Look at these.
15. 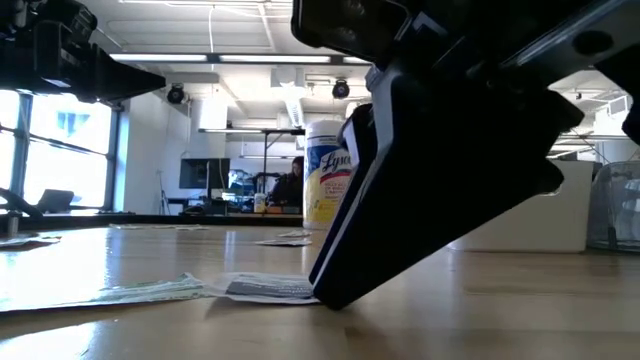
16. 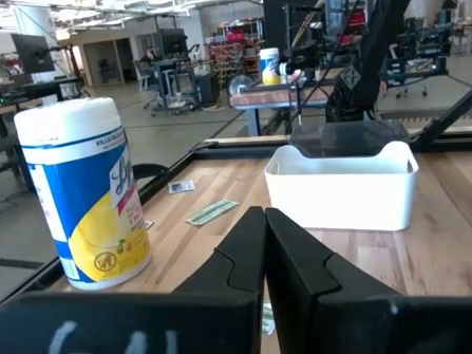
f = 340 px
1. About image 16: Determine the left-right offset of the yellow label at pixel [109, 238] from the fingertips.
15.5 cm left
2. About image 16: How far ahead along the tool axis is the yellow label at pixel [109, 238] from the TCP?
23.3 cm
